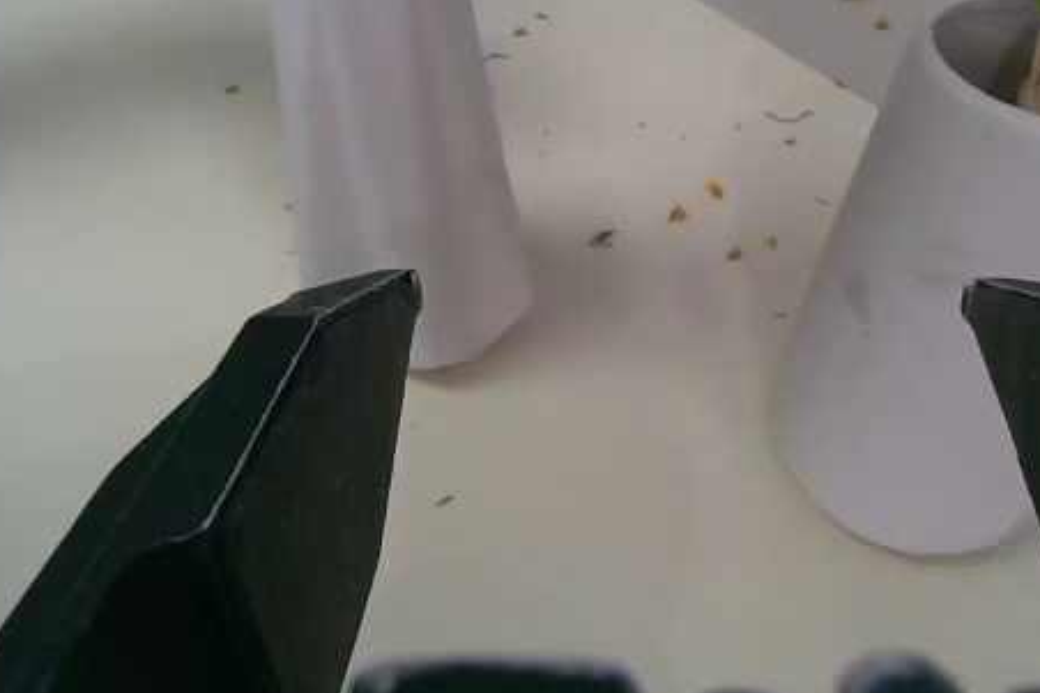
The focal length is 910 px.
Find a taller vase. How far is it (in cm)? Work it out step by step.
Position in the image: (396, 173)
Edge pixels: (286, 139), (494, 114)
Size in pixels = √((494 - 286)² + (139 - 114)²) = 209 px
Real size ≈ 5.8 cm
Depth = focal length · real size / size in pixels = 910 · 5.8 / 209 = 25.3 cm
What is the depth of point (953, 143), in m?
0.189
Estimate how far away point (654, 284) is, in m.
0.339
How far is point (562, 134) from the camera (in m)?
0.400
